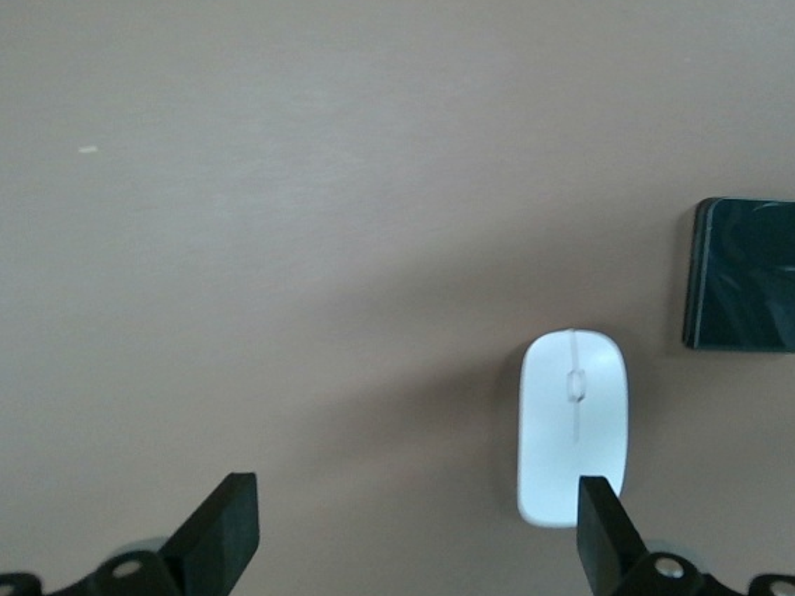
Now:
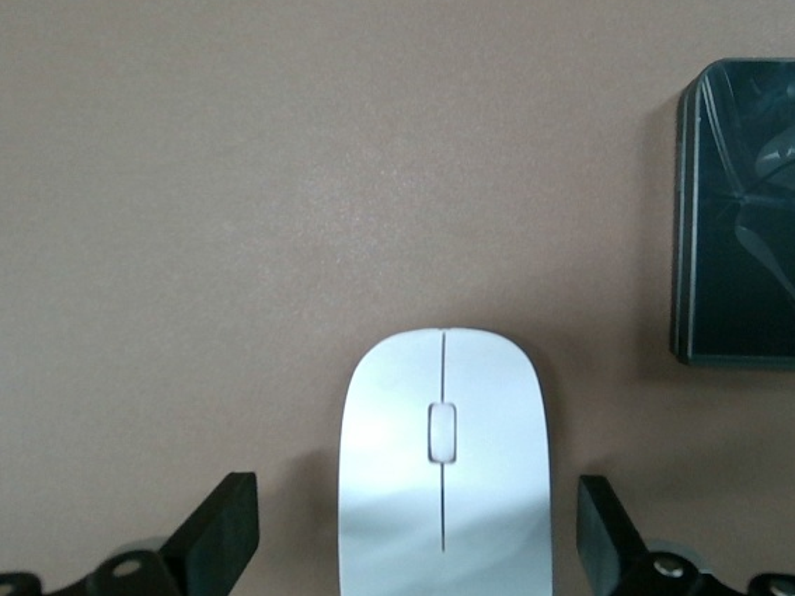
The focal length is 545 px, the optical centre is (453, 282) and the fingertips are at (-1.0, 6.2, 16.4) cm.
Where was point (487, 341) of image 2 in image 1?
[595, 338]
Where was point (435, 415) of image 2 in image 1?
[573, 377]
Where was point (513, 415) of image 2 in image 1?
[610, 379]
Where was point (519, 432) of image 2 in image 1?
[612, 386]
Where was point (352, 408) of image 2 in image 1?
[529, 374]
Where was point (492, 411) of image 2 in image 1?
[599, 375]
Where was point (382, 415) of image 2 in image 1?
[545, 378]
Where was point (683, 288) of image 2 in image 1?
[693, 311]
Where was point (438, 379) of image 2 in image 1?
[572, 358]
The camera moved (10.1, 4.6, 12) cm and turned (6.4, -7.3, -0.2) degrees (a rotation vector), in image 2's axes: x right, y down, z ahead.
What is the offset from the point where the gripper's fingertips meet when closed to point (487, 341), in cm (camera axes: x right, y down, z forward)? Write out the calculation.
Same point in image 1: (595, 338)
Lens distortion: small
Corrected for the turn = (595, 338) rotated by (-6.4, 7.3, 0.2) degrees = (675, 405)
Shift in x = 675 - 487 = 188 px
Pixels from centre = 675 - 453 = 222 px
Depth = (focal length * move right - pixels from centre * move ahead) / shift = (545 * 10.1 - 222 * 12) / 188 = (5504.5 - 2664) / 188 = 2840.5 / 188 = 15.1 cm
Right of the camera = (x - centre x) * depth / focal length = (487 - 453) * 15.1 / 545 = 0.9 cm
Down from the camera = (y - centre y) * depth / focal length = (341 - 282) * 15.1 / 545 = 1.6 cm
Offset = (right, down, depth) - fingertips = (0.9, 1.6, 15.1) - (-1.0, 6.2, 16.4) = (1.9, -4.6, -1.3) cm
Between the fingers? no
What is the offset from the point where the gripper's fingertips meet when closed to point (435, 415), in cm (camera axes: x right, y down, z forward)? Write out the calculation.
Same point in image 1: (573, 377)
Lens distortion: small
Corrected for the turn = (573, 377) rotated by (-6.4, 7.3, 0.2) degrees = (652, 447)
Shift in x = 652 - 435 = 217 px
Pixels from centre = 652 - 453 = 199 px
Depth = (focal length * move right - pixels from centre * move ahead) / shift = (545 * 10.1 - 199 * 12) / 217 = (5504.5 - 2388) / 217 = 3116.5 / 217 = 14.4 cm
Right of the camera = (x - centre x) * depth / focal length = (435 - 453) * 14.4 / 545 = -0.5 cm
Down from the camera = (y - centre y) * depth / focal length = (415 - 282) * 14.4 / 545 = 3.5 cm
Offset = (right, down, depth) - fingertips = (-0.5, 3.5, 14.4) - (-1.0, 6.2, 16.4) = (0.5, -2.7, -2.0) cm
Between the fingers? no
